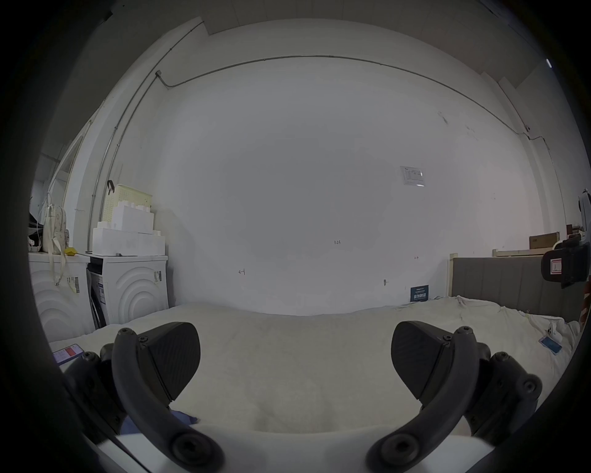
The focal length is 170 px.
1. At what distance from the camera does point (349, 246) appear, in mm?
I'd estimate 1115 mm.
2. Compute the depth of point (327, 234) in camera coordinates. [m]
1.131 m, roughly.
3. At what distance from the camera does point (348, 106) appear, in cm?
About 121.8 cm.
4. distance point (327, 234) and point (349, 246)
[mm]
I'd say 173 mm.
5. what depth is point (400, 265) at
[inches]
42.6 in, roughly.
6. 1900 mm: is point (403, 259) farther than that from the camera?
no
